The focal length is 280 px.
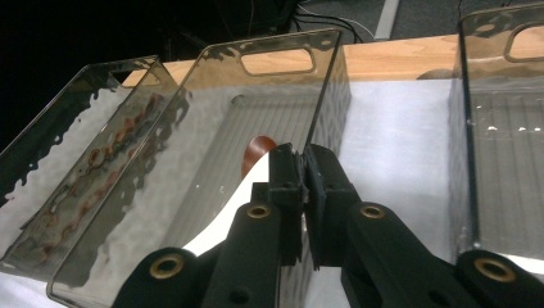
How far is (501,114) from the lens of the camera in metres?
0.224

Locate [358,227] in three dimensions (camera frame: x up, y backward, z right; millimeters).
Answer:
(-18, -66, 21)

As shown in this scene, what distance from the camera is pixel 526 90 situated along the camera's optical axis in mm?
229

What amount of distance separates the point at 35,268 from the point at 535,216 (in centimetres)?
38.1

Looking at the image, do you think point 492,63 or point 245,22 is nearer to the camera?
point 492,63

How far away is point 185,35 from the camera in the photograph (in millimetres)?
1445

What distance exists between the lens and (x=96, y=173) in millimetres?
278

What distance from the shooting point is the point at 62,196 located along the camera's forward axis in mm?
249

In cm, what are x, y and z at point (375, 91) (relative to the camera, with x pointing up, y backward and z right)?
(6.4, -28.8, 10.7)

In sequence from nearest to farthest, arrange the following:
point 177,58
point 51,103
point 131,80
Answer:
1. point 51,103
2. point 131,80
3. point 177,58

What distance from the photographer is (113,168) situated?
294mm

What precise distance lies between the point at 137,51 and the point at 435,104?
135.9cm

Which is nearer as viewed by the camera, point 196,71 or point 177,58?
point 196,71

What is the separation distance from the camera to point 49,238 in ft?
0.797

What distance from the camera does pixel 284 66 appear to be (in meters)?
0.401

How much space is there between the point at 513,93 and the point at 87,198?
39.6 centimetres

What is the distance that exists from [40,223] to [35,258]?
0.097 ft
